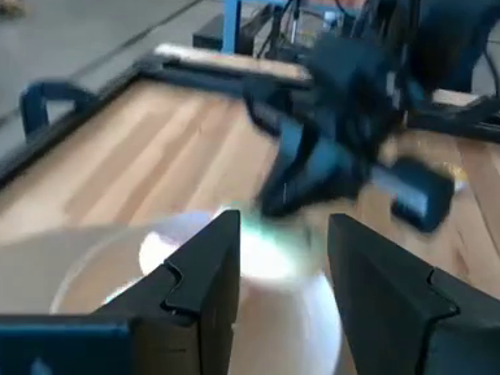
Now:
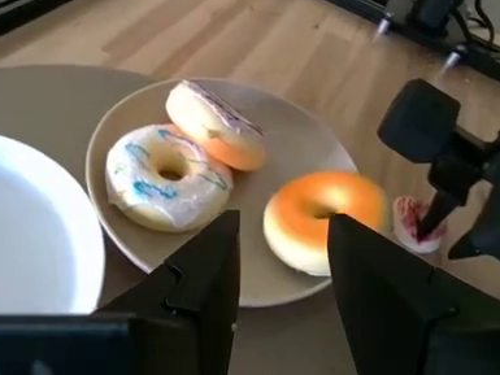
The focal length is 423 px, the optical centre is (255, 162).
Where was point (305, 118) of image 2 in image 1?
hidden
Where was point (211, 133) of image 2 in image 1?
hidden
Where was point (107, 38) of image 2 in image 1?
[65, 197]
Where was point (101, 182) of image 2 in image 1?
hidden
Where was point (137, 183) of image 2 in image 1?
hidden
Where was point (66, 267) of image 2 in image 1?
out of view
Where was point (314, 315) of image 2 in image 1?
out of view
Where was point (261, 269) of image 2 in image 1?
out of view
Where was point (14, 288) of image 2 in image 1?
out of view
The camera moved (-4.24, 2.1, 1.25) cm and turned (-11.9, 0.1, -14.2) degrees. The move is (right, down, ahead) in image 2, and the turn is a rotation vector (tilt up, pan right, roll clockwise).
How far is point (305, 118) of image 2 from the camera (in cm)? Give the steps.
In image 1: hidden, so can't triangulate
Depth by eye ≈ 36.1 cm
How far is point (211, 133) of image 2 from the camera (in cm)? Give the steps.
In image 1: hidden, so can't triangulate
Depth by eye ≈ 27.2 cm
